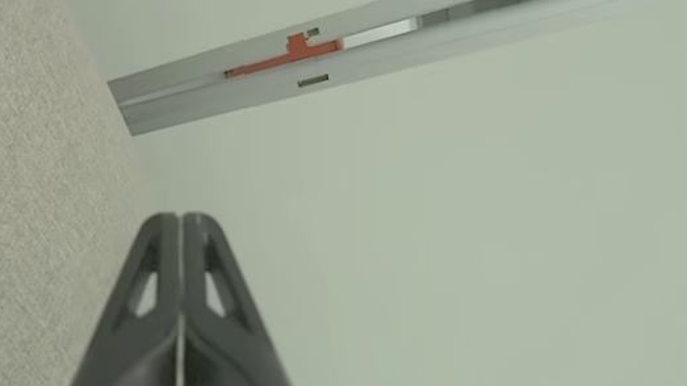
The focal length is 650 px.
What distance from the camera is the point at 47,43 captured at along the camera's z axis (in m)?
0.32

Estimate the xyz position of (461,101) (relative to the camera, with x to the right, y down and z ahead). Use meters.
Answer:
(0.126, -0.103, 0.783)

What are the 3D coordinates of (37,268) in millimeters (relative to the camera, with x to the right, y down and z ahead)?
(-132, 33, 259)

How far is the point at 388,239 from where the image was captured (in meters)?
0.88

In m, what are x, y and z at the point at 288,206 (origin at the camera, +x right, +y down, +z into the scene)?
(-0.070, 0.017, 0.836)

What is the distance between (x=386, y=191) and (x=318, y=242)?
11.2 centimetres

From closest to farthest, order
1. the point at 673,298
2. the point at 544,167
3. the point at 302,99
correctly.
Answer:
the point at 302,99
the point at 544,167
the point at 673,298

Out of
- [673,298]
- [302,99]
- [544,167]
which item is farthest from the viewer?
[673,298]

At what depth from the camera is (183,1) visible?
68.7cm

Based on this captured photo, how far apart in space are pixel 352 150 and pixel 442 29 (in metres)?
0.17

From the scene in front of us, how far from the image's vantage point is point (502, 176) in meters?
0.84

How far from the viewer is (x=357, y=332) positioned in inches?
37.84

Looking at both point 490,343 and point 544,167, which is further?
point 490,343

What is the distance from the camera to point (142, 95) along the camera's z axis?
2.427 feet

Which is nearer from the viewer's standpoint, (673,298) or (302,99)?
(302,99)

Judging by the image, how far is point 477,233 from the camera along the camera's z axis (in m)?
0.89

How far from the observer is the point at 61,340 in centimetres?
26.7

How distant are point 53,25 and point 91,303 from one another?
0.523ft

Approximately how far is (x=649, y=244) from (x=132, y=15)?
2.285 feet

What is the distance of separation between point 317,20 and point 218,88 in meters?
0.13

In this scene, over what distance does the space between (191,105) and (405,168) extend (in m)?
0.27

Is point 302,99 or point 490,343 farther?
point 490,343

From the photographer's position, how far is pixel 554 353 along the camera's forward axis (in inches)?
39.86
